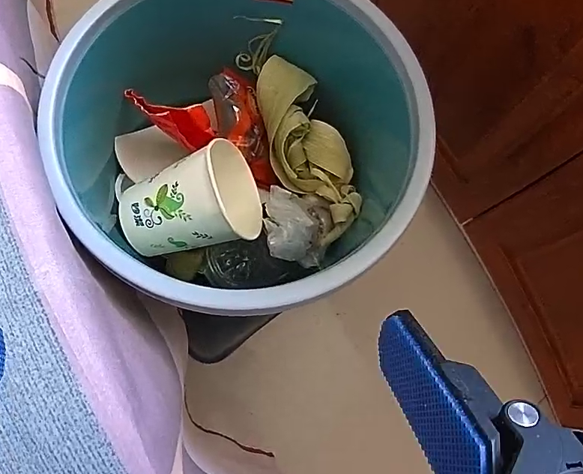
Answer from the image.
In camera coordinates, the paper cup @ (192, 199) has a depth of 28 cm.
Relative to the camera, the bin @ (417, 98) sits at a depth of 26 cm.
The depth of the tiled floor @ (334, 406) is 64 cm.
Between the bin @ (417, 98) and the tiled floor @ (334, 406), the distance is 50 cm.
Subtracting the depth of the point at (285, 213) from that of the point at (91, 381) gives -14 cm.
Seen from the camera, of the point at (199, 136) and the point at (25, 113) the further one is the point at (199, 136).
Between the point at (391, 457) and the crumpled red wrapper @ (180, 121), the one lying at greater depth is the point at (391, 457).
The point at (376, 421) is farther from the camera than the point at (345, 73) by 31 cm.
